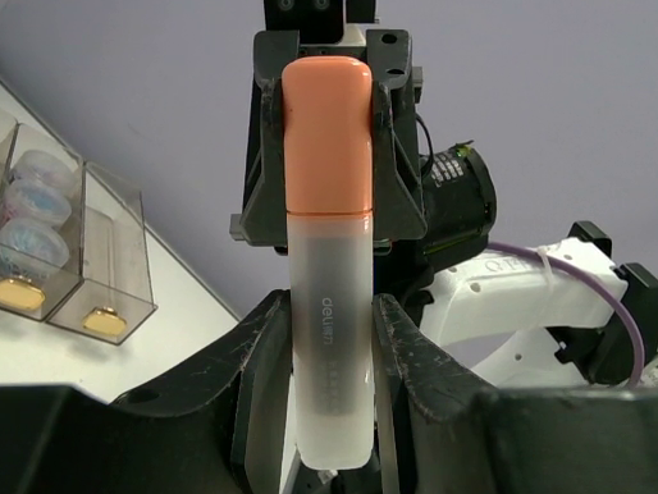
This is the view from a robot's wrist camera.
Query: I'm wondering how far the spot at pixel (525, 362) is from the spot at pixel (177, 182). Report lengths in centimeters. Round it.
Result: ~56 centimeters.
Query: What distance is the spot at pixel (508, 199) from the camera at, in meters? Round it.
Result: ~0.70 meters.
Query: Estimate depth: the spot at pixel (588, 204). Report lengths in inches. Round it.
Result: ~27 inches.
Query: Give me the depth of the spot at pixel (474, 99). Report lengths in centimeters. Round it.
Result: ~68 centimeters.
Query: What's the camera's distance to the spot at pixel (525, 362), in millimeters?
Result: ~443 millimeters.
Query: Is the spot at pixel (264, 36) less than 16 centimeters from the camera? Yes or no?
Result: No.
